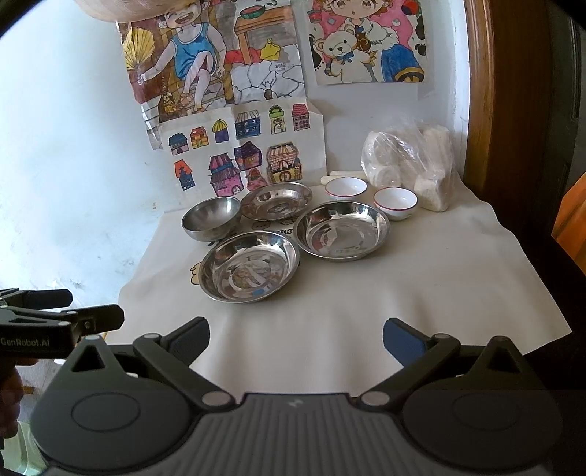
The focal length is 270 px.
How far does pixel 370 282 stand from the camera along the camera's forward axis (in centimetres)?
40.5

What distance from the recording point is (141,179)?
0.627 m

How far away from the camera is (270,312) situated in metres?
0.395

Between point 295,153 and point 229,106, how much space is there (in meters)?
0.194

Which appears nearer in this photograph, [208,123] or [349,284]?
[349,284]

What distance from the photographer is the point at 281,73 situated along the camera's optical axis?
493mm

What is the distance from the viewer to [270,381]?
0.312 meters

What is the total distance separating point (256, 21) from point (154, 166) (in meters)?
0.430

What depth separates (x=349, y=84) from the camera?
513 millimetres

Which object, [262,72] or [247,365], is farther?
[262,72]

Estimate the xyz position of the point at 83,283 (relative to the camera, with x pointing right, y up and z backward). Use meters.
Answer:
(-0.869, -0.129, -0.864)

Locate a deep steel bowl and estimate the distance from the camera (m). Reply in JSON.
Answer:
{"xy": [211, 218], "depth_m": 0.569}

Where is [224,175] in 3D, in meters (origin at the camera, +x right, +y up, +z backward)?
(-0.175, 0.189, -0.644)

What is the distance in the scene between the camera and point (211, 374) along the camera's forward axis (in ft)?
1.073

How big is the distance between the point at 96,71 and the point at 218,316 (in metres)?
0.656

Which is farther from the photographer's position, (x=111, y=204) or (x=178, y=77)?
(x=111, y=204)

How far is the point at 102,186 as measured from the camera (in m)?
0.623

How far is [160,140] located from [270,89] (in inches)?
11.46
